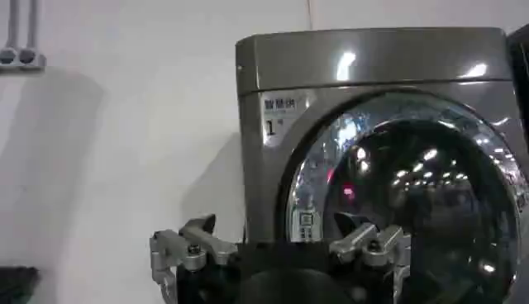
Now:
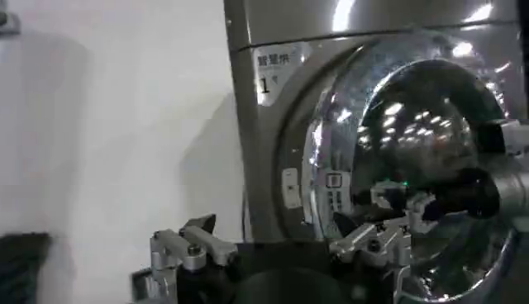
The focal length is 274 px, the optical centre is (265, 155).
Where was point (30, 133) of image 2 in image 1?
[36, 163]
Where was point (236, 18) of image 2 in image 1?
[246, 64]
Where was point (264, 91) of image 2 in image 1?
[270, 133]
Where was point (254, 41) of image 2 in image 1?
[262, 86]
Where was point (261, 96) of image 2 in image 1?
[267, 137]
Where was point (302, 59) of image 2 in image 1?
[307, 106]
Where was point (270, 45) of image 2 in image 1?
[277, 90]
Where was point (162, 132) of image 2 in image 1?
[166, 168]
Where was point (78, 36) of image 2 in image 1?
[97, 75]
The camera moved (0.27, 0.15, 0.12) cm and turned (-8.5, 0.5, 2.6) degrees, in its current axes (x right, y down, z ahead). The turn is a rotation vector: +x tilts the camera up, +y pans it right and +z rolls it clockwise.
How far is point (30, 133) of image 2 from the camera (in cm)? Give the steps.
Same point in image 1: (36, 163)
Lens distortion: small
Without the rotation = (36, 163) rotated by (8.5, -0.5, -2.6) degrees = (31, 133)
Disparity in x = 31 - 30 = 1 px, too small to triangulate
Estimated depth ≈ 121.0 cm
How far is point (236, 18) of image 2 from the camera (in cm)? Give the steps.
Same point in image 1: (246, 64)
Lens distortion: small
Without the rotation = (246, 64) rotated by (8.5, -0.5, -2.6) degrees = (237, 17)
Disparity in x = 237 - 236 = 1 px, too small to triangulate
Estimated depth ≈ 59.8 cm
